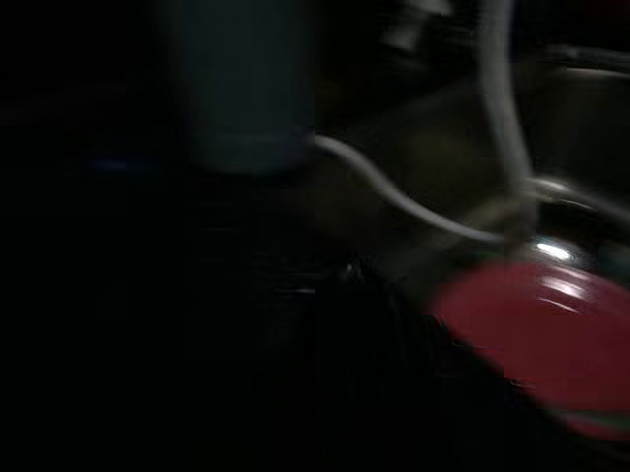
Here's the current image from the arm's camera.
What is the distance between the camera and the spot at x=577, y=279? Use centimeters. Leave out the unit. 37.2
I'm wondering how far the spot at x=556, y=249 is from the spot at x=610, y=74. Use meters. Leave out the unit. 0.224
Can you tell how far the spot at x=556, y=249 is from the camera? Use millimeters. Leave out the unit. 453
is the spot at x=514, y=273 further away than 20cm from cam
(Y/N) Y
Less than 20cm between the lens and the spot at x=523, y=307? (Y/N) N
